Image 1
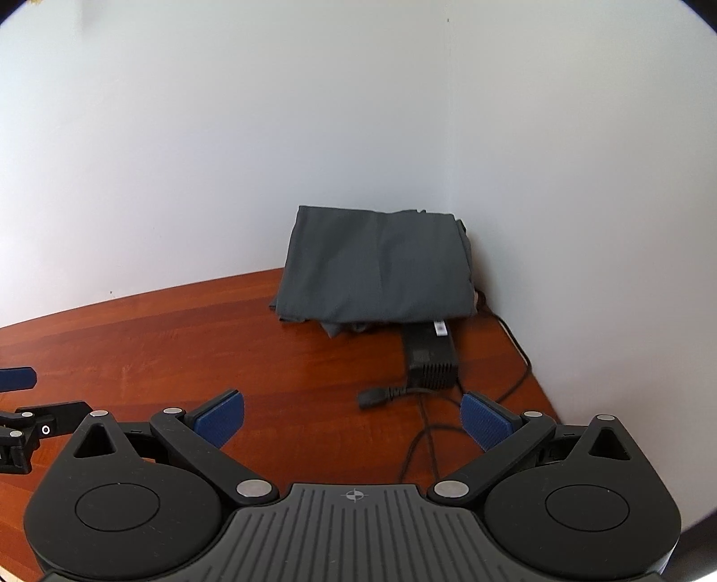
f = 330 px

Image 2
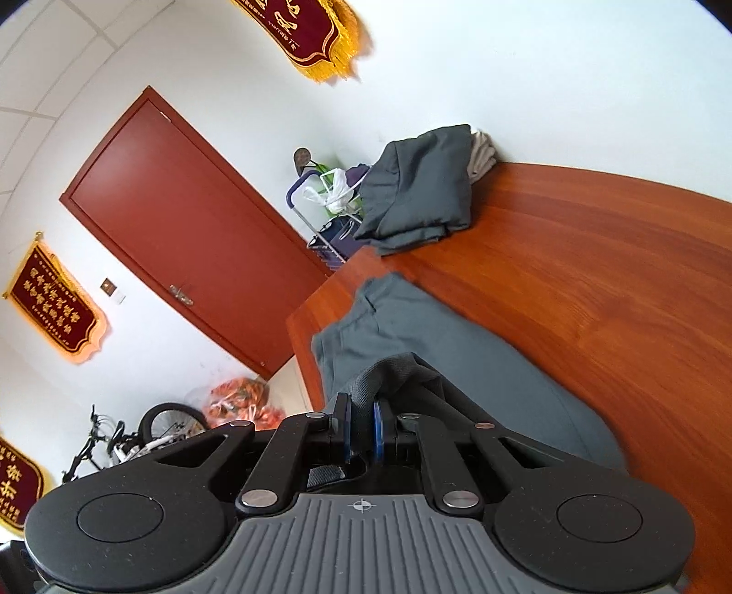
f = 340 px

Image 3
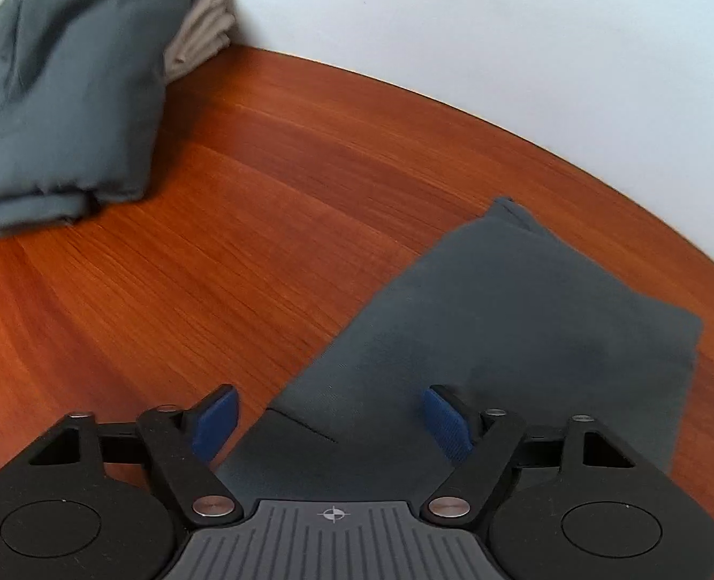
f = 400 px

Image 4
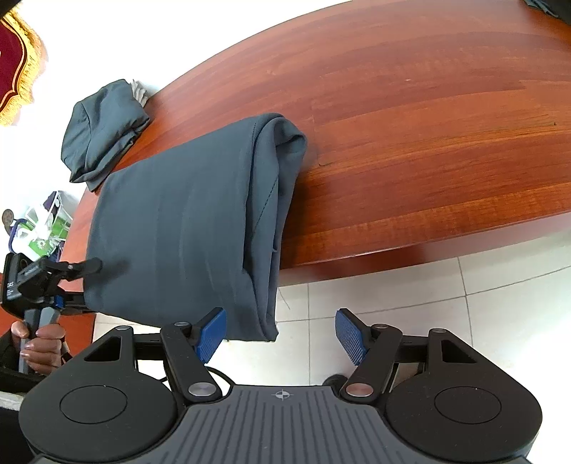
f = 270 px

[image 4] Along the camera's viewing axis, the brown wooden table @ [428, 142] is 220 mm out.
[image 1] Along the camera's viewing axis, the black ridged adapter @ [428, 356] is 389 mm out.
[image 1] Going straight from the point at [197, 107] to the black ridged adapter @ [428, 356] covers 542 mm.
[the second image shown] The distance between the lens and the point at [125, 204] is 1704 mm.
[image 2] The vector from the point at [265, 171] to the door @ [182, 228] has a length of 641 mm.
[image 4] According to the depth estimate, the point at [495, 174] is 178 mm from the camera.
